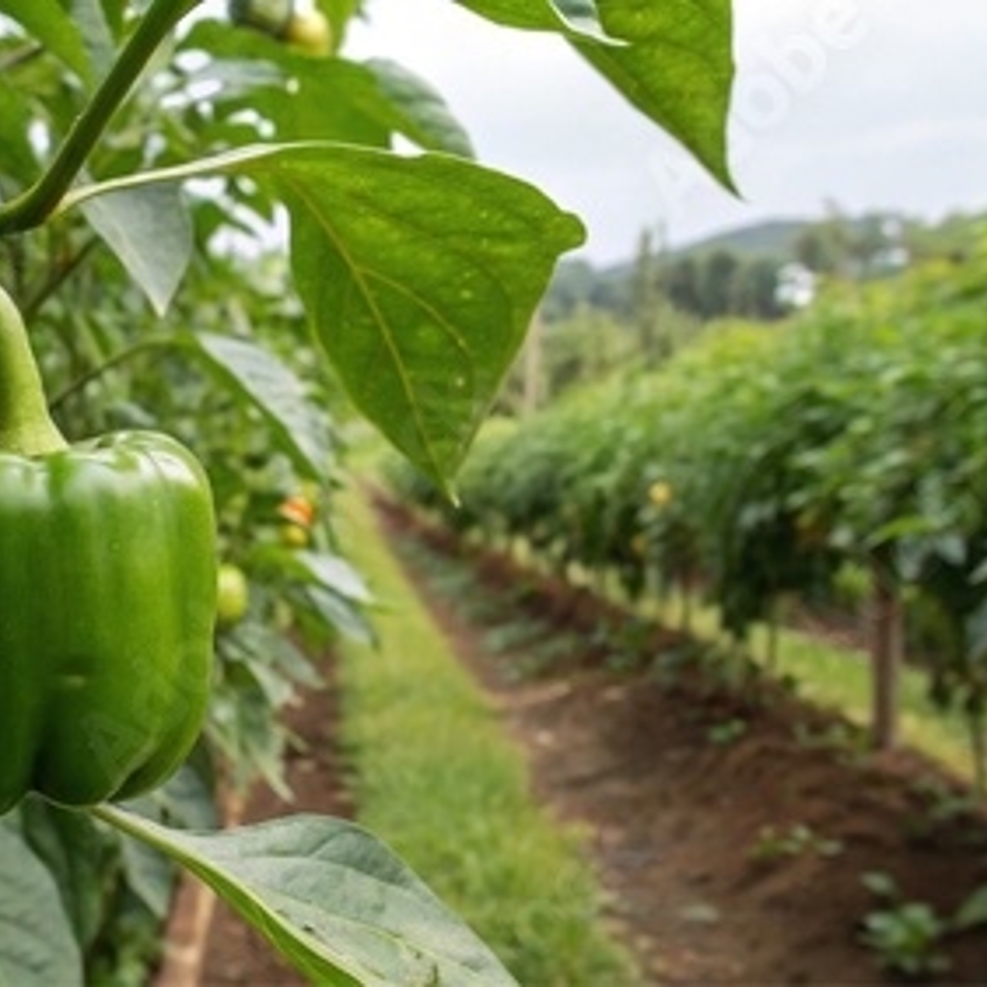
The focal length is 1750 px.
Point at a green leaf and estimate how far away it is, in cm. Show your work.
Pixel: (407, 278)
Edge pixels: (260, 145), (505, 369)
Apparent span = √((505 − 260)² + (369 − 145)²) = 332 px
Real span ≈ 8.1 cm
Depth = focal length × real span ÷ apparent span = 1750 × 8.1 ÷ 332 = 42.7 cm
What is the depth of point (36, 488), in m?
0.370
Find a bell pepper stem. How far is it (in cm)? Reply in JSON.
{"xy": [1, 358], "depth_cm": 38.1}
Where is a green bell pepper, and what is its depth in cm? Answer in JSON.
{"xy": [29, 596], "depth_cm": 36.9}
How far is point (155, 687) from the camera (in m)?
0.386
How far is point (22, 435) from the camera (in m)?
0.388
